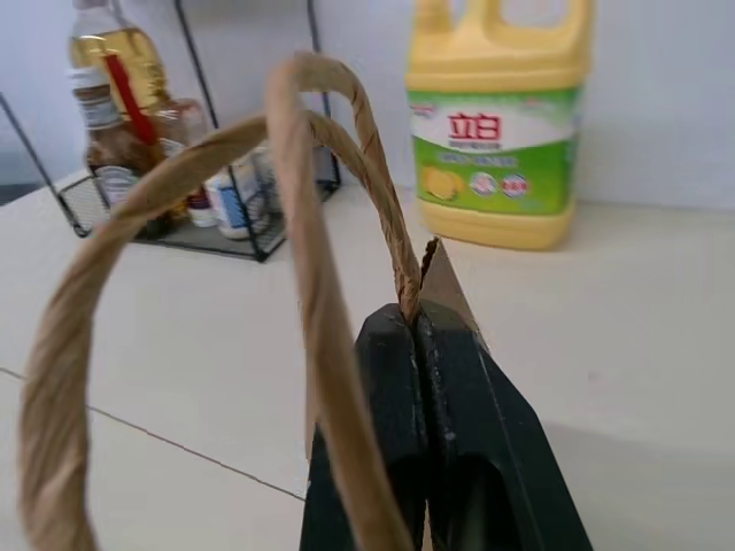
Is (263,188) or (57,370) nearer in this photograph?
(57,370)

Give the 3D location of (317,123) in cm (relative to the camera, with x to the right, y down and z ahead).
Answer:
(-0.7, -2.4, 7.2)

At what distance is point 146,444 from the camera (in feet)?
0.988

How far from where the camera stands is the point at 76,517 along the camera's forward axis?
7.4 cm

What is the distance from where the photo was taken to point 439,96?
15.10 inches

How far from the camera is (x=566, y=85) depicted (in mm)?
336

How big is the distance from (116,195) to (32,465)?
53.0 centimetres

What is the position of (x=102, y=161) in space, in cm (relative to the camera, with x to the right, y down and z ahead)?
(-29.5, -12.8, 51.6)

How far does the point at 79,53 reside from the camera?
19.85 inches

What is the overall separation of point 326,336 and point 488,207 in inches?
14.73

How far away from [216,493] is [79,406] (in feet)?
0.703

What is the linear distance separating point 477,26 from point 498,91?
2.18 inches

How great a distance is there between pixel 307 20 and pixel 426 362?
538 mm

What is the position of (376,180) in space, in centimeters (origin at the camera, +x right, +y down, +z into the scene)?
(0.3, -1.7, 8.3)

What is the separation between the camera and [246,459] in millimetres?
281

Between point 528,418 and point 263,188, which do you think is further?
point 263,188

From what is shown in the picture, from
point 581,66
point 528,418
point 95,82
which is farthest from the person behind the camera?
point 95,82

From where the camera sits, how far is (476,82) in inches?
14.19

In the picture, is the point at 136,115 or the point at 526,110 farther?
the point at 136,115

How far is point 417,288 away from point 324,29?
0.506 metres

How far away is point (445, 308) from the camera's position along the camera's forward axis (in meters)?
0.085

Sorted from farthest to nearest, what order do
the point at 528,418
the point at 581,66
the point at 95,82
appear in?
the point at 95,82 > the point at 581,66 > the point at 528,418

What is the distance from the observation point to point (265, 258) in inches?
19.01
